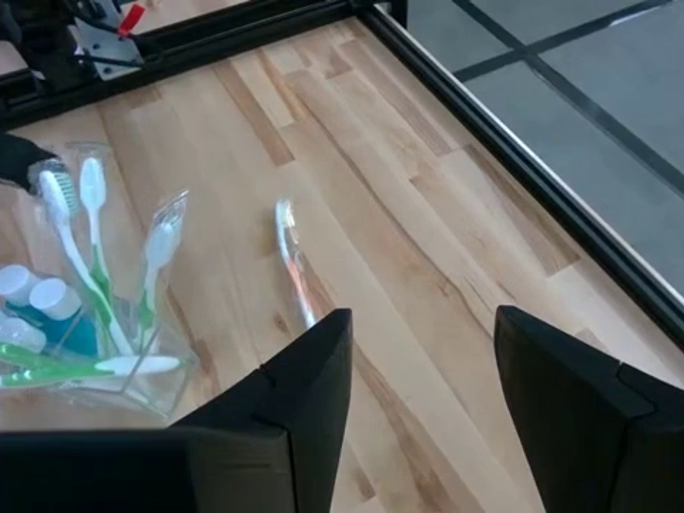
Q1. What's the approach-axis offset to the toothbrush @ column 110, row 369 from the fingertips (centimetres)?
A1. 15.9

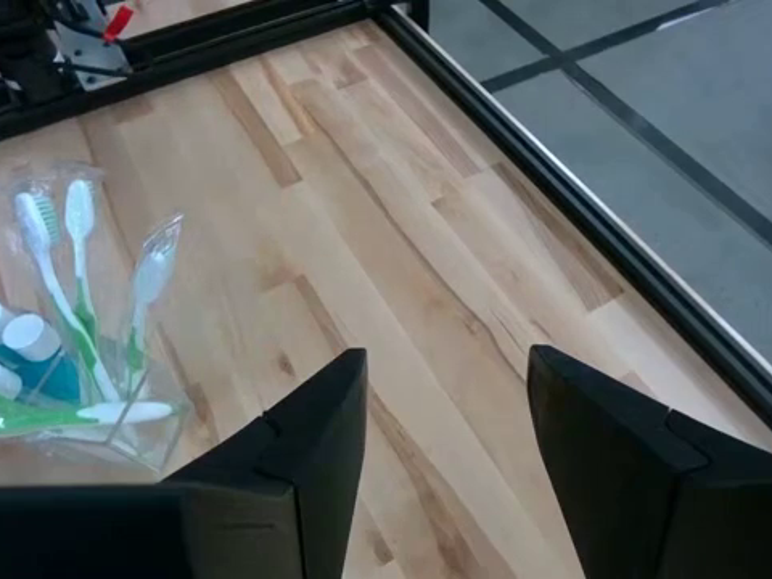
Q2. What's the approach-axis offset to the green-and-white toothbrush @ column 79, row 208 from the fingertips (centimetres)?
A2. 18.2

